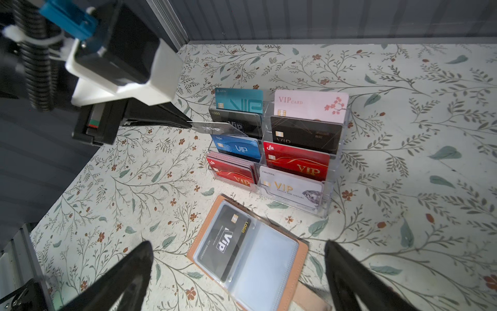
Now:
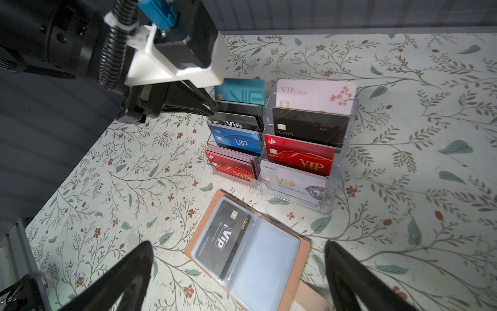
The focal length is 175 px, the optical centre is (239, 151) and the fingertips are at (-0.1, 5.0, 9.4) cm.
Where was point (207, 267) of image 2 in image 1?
[209, 270]
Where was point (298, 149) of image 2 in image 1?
[295, 155]
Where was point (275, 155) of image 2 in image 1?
[273, 161]
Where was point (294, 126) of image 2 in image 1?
[291, 134]
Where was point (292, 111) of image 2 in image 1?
[289, 119]
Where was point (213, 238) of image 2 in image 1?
[214, 241]
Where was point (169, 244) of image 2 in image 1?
[171, 248]
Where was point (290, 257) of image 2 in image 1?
[289, 259]
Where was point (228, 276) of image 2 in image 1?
[229, 278]
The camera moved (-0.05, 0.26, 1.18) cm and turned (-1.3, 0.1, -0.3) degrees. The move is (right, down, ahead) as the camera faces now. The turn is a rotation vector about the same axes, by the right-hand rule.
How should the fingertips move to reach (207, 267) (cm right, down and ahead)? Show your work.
Same point in image 1: (209, 270)
Lens distortion: small
Without the rotation = (209, 270) rotated by (1.3, -0.1, 0.3) degrees = (209, 264)
Parallax in y = 264 - 267 = -3 px, too small to triangulate
Depth: about 24.5 cm
Right of the camera: about -4.4 cm
Down from the camera: about 15.3 cm
Offset = (right, down, depth) - fingertips = (-4.4, 15.3, 24.5) - (-0.1, 5.0, 9.4) = (-4.3, 10.3, 15.1) cm
Between the fingers? no
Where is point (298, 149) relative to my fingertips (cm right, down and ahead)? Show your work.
Same point in image 1: (295, 155)
Lens distortion: small
Without the rotation = (295, 155) rotated by (1.3, -0.1, 0.3) degrees = (295, 151)
Parallax in x = 295 - 298 = -3 px, too small to triangulate
Depth: about 22.0 cm
Right of the camera = (x - centre x) * depth / focal length = (298 - 239) * 22.0 / 175 = 7.4 cm
Down from the camera = (y - centre y) * depth / focal length = (149 - 151) * 22.0 / 175 = -0.3 cm
Offset = (right, down, depth) - fingertips = (7.4, -0.3, 22.0) - (-0.1, 5.0, 9.4) = (7.5, -5.3, 12.6) cm
Between the fingers? no
